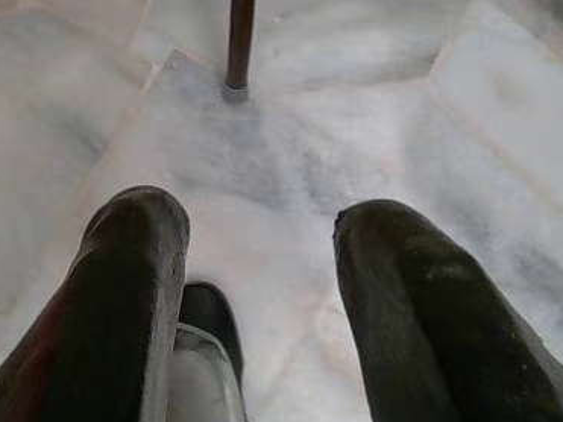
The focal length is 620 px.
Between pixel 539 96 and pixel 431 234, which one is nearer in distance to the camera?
pixel 431 234

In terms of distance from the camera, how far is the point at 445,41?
0.690 m

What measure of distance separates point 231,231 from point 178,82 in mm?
173

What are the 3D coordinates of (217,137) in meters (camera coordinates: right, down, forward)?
(-0.072, -0.081, 0.664)

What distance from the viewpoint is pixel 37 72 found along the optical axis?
64.9 centimetres

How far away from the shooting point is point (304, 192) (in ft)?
2.203

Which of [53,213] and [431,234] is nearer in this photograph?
[431,234]

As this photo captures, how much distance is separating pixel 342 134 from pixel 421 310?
2.020 ft

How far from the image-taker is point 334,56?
0.678 meters

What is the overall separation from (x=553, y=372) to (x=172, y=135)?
0.616m

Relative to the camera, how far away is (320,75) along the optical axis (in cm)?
67.6

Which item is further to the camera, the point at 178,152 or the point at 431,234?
the point at 178,152

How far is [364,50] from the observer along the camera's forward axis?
26.82 inches

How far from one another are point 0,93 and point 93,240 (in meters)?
0.640

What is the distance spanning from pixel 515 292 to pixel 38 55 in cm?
58.3

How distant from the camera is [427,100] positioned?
68.7 centimetres

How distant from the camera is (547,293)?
693mm

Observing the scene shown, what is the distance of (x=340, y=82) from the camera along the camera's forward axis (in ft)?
2.224

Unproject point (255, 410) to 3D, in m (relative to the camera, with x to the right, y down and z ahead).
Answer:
(-0.029, 0.212, 0.658)

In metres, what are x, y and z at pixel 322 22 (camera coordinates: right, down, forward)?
(0.044, -0.210, 0.678)

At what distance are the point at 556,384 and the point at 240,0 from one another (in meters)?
0.506
